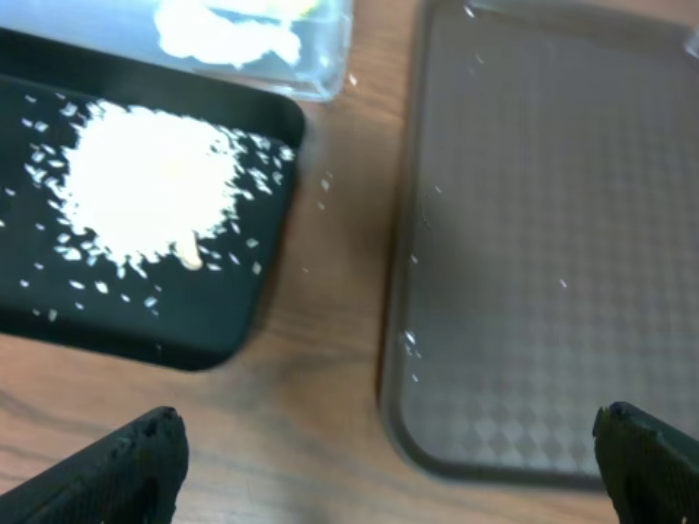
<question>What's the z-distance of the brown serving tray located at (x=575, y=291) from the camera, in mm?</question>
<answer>Its depth is about 326 millimeters.</answer>
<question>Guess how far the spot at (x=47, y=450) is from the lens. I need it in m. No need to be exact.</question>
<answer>Looks like 0.28 meters.</answer>
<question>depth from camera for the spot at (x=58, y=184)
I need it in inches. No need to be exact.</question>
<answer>About 13 inches from the camera.</answer>
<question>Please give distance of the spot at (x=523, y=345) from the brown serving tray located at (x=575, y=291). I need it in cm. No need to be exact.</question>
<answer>Best guess: 6 centimeters.</answer>
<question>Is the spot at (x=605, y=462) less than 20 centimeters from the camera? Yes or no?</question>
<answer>Yes.</answer>
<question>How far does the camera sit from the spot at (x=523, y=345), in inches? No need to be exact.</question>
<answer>The depth is 12 inches.</answer>
